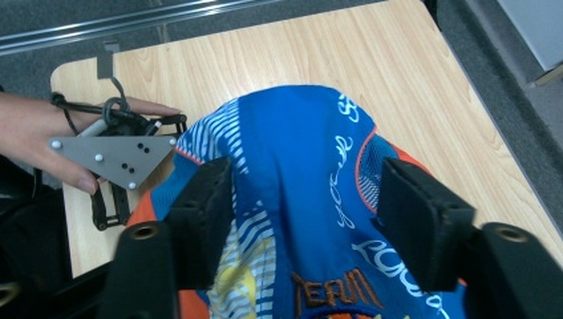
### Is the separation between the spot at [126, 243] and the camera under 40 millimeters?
no

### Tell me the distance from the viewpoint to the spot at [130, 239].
64 millimeters

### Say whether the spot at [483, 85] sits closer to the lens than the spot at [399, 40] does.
no

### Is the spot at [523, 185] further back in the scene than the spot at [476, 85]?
no

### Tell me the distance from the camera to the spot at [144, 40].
1134 millimeters

